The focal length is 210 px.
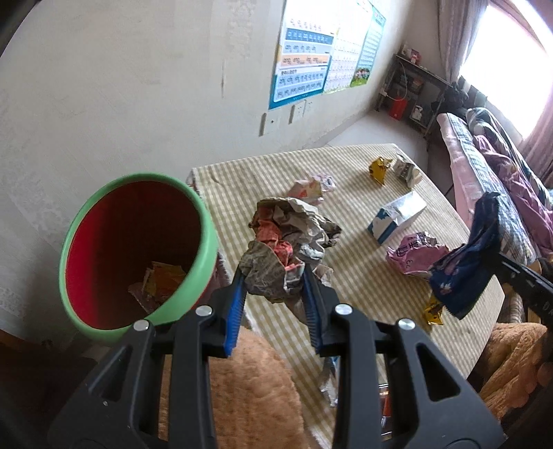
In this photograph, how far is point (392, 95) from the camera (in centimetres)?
182.4

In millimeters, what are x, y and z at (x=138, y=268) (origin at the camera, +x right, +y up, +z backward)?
(-279, -105, -363)

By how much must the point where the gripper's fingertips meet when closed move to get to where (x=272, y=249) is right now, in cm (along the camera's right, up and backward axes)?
(-0.1, 1.8, 1.9)

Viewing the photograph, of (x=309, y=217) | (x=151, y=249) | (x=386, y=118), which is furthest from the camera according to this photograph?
(x=386, y=118)

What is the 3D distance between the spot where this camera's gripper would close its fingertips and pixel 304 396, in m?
0.156

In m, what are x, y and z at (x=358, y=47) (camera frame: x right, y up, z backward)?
(0.454, 0.928, -0.813)

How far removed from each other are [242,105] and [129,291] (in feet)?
1.761

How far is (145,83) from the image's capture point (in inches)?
10.62

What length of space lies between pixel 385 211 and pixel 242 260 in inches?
9.24

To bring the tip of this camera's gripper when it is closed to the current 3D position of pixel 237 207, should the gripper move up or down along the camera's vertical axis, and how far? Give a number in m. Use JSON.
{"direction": "up", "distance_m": 0.049}

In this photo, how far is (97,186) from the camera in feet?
1.001

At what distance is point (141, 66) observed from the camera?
0.789 feet

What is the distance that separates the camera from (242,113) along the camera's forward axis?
0.548m

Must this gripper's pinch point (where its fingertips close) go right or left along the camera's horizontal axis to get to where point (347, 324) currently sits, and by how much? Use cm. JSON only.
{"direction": "right", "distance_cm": 2.7}

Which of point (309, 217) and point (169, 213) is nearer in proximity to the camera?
point (309, 217)

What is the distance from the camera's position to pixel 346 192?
35.6cm

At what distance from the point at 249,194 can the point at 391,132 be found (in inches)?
76.03

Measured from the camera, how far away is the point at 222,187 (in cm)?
31.9

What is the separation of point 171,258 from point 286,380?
32.8 cm

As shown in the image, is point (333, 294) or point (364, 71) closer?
point (333, 294)

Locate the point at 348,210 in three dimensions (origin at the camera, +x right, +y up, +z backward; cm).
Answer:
(11.7, 1.1, -32.7)

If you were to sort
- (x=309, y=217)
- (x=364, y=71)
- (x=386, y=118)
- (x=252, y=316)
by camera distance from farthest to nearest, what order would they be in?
(x=386, y=118), (x=364, y=71), (x=252, y=316), (x=309, y=217)

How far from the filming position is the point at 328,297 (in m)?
0.086

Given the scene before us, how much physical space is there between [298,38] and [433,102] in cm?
218.2

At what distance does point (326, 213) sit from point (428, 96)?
255.3 centimetres

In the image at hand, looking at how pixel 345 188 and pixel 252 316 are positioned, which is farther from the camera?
pixel 345 188

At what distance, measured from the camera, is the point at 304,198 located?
0.292 metres
